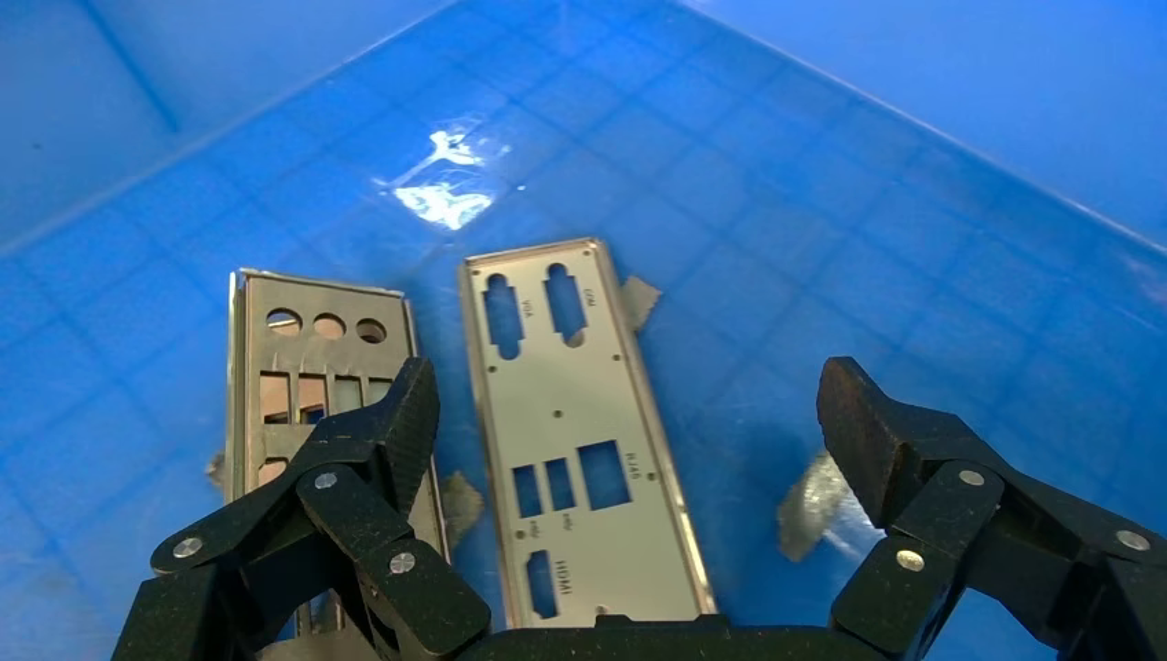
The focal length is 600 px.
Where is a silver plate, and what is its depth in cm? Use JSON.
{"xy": [564, 395], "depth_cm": 16.5}
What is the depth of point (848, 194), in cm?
21.0
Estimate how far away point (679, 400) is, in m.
0.169
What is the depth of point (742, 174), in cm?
21.3
